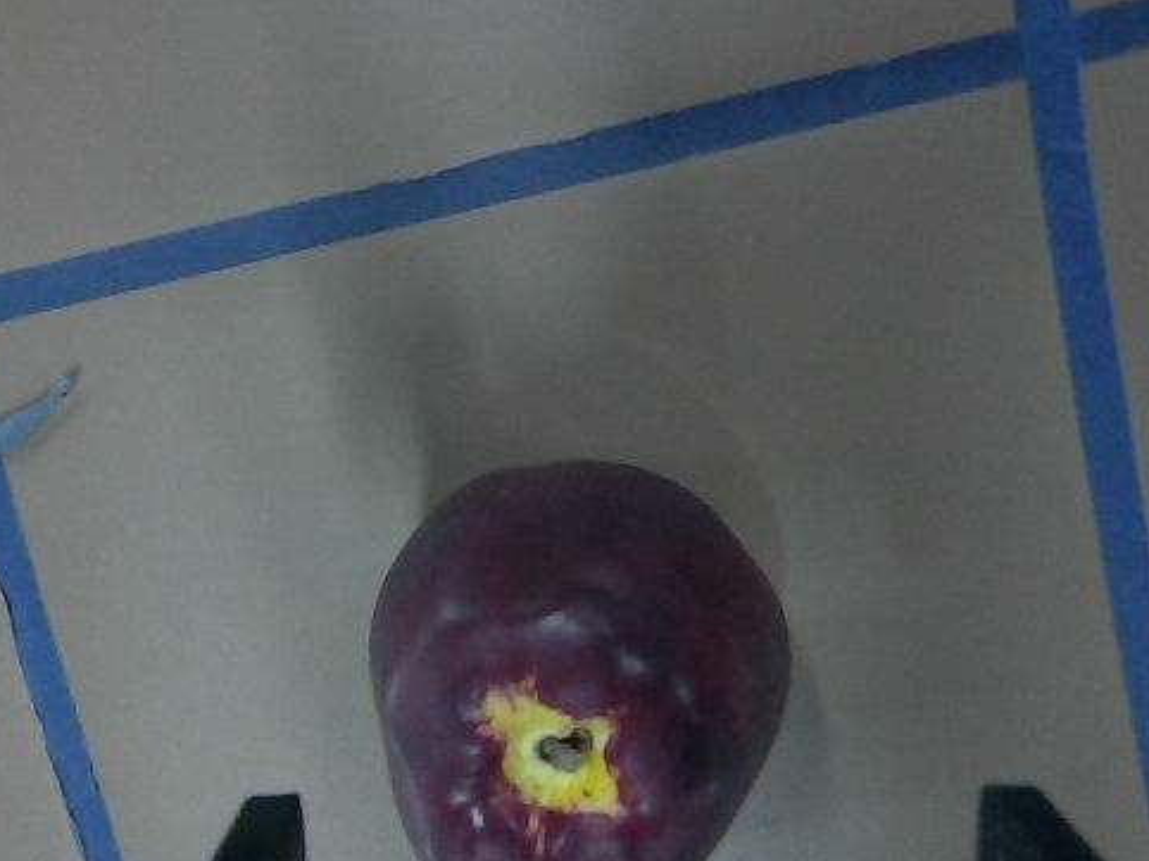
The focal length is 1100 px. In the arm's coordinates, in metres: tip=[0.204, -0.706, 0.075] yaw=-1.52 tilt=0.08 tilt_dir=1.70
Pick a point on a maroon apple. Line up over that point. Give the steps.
Maroon apple: pixel (581, 645)
Spot straight below the gripper: (635, 766)
Offset right in the image ≈ -0.008 m
Offset up in the image ≈ 0.019 m
Image right, in the arm's axes = (cos(yaw), sin(yaw)) = (cos(-1.52), sin(-1.52)) = (0.051, -0.999)
Image up, in the arm's axes = (-sin(yaw), cos(yaw)) = (0.999, 0.051)
Move = offset right * image right + offset up * image up = -0.008 * (0.051, -0.999) + 0.019 * (0.999, 0.051) = (0.019, 0.009) m
New position = tip + move = (0.204, -0.706) + (0.019, 0.009) = (0.223, -0.697) m
Length of the move = sqrt(0.019^2 + 0.009^2) = 0.021 m
Lined up before the move (within 0.02 m)? 0.021 >= 0.02, so no
